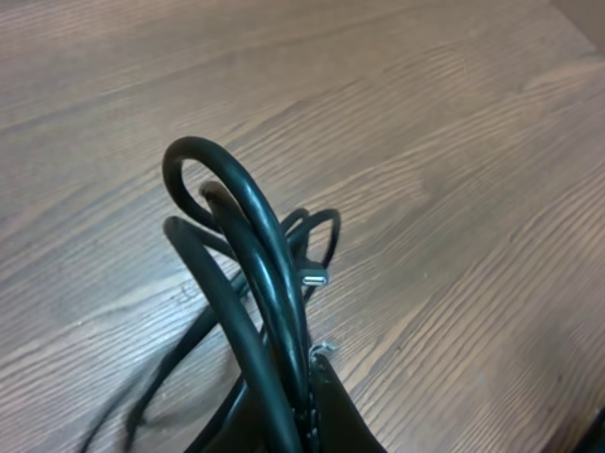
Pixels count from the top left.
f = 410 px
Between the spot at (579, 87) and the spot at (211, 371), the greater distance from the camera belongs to the spot at (579, 87).
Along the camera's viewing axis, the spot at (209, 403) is 348mm out.
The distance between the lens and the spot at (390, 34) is 612mm.
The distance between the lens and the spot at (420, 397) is 397mm.
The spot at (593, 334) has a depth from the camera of 480mm.
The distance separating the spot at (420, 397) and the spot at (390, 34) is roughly 504mm.
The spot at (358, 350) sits 401mm from the camera.
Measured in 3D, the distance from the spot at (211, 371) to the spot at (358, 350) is 142mm.
